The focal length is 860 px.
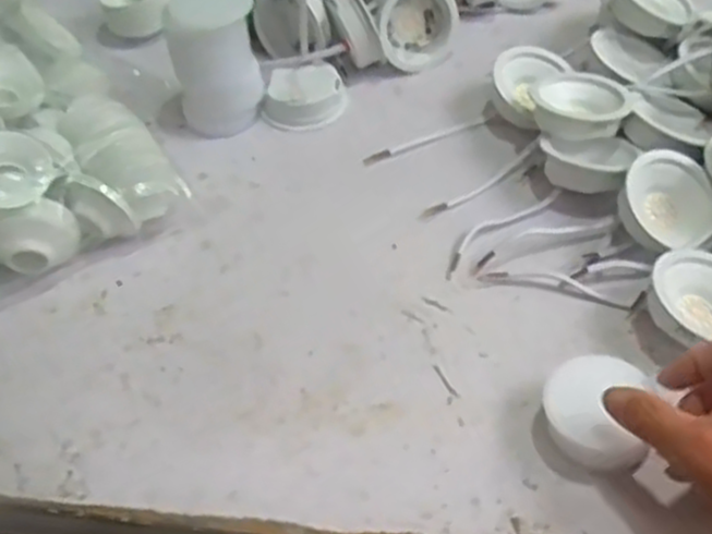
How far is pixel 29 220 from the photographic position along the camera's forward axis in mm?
551

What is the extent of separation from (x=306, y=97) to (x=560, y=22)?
0.252m

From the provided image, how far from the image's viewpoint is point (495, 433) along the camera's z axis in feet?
1.596

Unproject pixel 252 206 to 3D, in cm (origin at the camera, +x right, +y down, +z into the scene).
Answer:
(-7.5, -4.4, 62.5)

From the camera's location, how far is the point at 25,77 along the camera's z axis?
0.639 meters

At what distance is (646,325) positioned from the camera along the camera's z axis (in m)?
0.522

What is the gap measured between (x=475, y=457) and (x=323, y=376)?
10.5 cm

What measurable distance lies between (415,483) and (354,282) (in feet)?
0.485

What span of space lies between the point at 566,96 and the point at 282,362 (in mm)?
282

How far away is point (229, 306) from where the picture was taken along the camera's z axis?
22.10 inches

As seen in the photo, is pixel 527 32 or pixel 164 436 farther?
pixel 527 32

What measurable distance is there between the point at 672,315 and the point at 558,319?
0.237 ft

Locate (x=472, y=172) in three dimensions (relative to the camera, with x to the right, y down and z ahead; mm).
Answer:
(84, -68, 617)

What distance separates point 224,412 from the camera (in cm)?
51.3

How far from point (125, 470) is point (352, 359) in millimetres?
147

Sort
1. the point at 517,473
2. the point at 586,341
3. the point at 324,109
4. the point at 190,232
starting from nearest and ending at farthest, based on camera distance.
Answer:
the point at 517,473 → the point at 586,341 → the point at 190,232 → the point at 324,109

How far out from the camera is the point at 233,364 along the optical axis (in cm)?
53.3

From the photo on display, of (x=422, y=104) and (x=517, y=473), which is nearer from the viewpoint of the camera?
(x=517, y=473)

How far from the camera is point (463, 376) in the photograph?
513 mm

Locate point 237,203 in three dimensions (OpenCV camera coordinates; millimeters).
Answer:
(-87, -47, 628)

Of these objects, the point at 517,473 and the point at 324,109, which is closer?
the point at 517,473

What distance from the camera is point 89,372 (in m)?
0.539

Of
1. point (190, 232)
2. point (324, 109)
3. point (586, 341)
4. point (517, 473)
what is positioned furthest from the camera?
point (324, 109)
